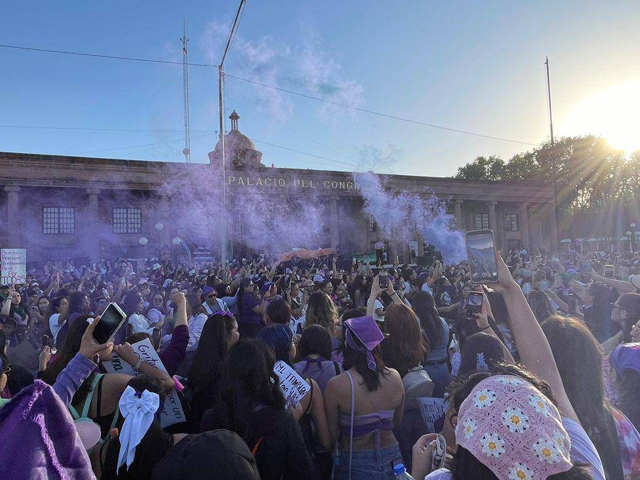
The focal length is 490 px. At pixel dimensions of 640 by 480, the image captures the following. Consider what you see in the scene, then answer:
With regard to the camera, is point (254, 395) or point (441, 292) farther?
point (441, 292)

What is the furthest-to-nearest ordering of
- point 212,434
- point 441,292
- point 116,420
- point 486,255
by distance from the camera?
1. point 441,292
2. point 486,255
3. point 116,420
4. point 212,434

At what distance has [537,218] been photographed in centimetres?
4780

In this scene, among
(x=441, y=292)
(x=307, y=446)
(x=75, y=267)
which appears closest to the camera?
(x=307, y=446)

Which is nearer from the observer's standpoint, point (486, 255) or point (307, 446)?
point (307, 446)

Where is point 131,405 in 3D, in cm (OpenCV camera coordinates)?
(-91, 80, 228)

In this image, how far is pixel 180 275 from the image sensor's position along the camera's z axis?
18.0m

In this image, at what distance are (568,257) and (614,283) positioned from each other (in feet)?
65.7

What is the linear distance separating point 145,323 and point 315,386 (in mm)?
3712

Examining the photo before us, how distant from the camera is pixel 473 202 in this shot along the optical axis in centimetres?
4359

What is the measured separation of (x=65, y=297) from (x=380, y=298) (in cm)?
523

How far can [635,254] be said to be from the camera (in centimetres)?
2384

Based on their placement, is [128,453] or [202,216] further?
[202,216]

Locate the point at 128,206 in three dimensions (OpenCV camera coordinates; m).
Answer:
(-13.05, -2.28, 32.15)

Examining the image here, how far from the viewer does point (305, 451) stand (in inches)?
112

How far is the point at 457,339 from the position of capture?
18.3 ft

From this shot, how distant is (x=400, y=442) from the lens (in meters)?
4.00

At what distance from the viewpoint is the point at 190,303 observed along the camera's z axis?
8292 millimetres

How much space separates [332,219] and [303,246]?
2984 mm

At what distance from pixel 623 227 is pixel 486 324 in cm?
5426

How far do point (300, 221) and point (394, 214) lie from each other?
8.02m

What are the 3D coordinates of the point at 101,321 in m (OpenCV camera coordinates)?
(-1.19, 0.44, 2.55)

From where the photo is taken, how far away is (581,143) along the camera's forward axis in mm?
60239
